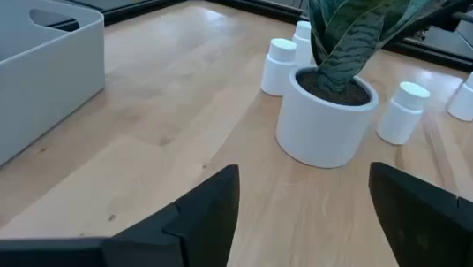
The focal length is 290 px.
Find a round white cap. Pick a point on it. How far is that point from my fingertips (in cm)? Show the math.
Where the fingertips would meet: at (303, 172), depth ≈ 11.0 cm
Round white cap: at (283, 47), depth ≈ 36.2 cm
Forward = object depth − fingertip depth = 36.2 − 11.0 = 25.2 cm
Right of the fingertips ≈ -0.1 cm
Down from the fingertips ≈ -11.4 cm
Straight-line distance = √(forward² + right² + down²) = √(25.2² + (-0.1)² + (-11.4)²) = 27.7 cm
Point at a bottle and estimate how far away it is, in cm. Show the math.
Pixel: (404, 109)
Edges: (389, 141), (417, 85)
Size in pixels = √((417 − 389)² + (141 − 85)²) = 63 px
Physical size ≈ 7.4 cm
Distance from the camera = focal length × physical size ÷ size in pixels = 290 × 7.4 ÷ 63 = 34.1 cm
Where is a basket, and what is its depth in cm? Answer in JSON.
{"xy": [48, 58], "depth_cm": 23.8}
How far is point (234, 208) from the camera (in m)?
0.094
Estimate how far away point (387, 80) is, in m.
0.528
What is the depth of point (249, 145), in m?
0.302
